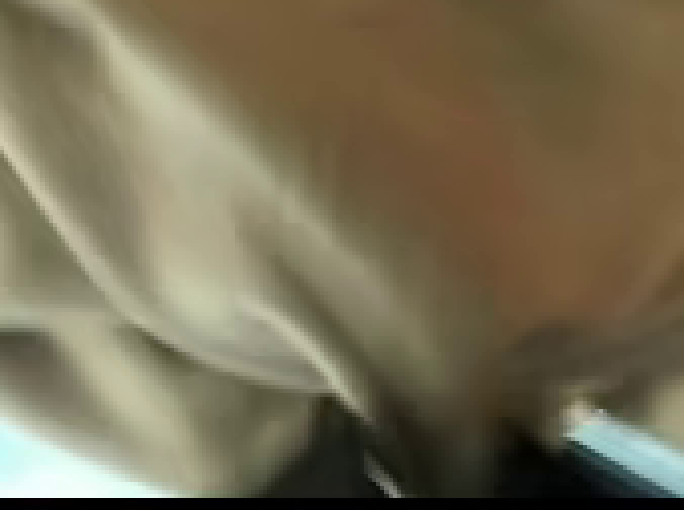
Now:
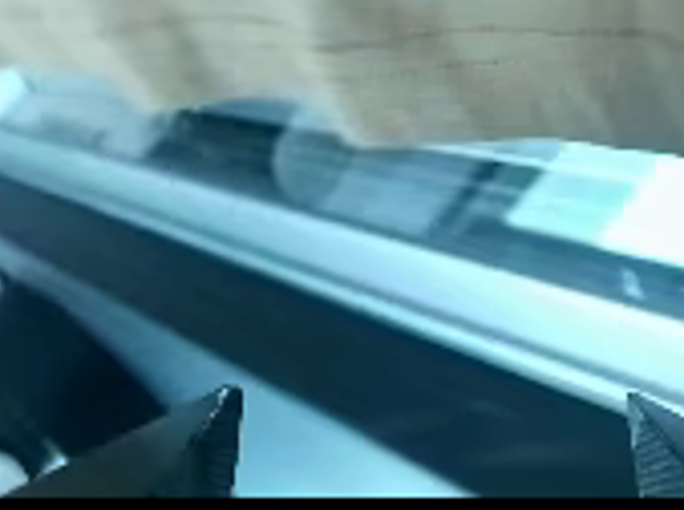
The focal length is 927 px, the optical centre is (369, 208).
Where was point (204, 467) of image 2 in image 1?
on the gripper
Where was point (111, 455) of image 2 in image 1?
on the gripper
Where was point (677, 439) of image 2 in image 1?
on the gripper
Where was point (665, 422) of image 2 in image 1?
on the gripper
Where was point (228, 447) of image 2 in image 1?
on the gripper
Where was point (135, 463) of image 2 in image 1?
on the gripper
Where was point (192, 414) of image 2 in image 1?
on the gripper
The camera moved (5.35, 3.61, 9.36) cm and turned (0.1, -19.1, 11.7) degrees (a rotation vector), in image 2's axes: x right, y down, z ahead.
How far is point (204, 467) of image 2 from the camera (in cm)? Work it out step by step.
In image 1: it moves with the camera, so can't triangulate
Depth by eye ≈ 14.6 cm
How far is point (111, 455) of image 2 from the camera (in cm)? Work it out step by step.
In image 1: it moves with the camera, so can't triangulate
Depth by eye ≈ 12.9 cm
